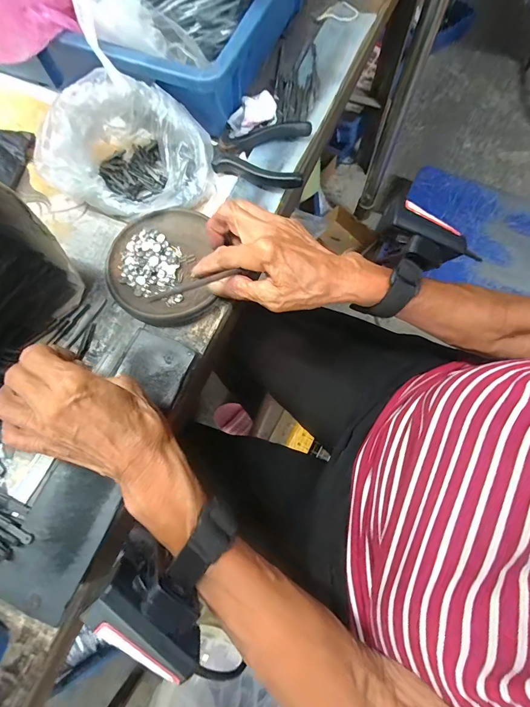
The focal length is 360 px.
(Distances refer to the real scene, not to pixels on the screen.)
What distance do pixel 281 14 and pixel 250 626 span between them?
591 mm

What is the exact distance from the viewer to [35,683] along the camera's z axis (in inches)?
9.59

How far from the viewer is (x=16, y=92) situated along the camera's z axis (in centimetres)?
41.6

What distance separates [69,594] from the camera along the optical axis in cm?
24.8

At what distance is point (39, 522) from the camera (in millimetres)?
262

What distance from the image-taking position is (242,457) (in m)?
0.42

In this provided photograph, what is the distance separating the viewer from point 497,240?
952mm

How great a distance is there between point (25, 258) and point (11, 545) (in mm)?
232

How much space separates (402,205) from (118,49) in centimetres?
29.3

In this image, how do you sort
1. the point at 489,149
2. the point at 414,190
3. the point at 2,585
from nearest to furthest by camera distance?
the point at 2,585, the point at 414,190, the point at 489,149

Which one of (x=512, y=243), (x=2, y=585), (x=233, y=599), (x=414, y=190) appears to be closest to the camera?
(x=233, y=599)

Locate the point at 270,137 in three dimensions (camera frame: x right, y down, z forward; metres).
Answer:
(0.005, -0.224, 0.374)

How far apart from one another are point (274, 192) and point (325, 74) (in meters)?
0.17

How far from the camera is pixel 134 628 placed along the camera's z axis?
0.650ft

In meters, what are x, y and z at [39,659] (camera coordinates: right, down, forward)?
(-0.153, 0.208, 0.245)

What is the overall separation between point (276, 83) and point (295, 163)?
0.12 m

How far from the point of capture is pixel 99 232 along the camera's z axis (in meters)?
0.36

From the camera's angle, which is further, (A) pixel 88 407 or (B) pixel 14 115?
(B) pixel 14 115

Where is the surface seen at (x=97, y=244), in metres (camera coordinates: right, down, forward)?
(-0.164, -0.107, 0.353)

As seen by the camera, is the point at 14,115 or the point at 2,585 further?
the point at 14,115

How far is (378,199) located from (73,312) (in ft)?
3.67

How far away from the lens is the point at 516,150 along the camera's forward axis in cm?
119.3

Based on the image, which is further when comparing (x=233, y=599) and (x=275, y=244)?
(x=275, y=244)
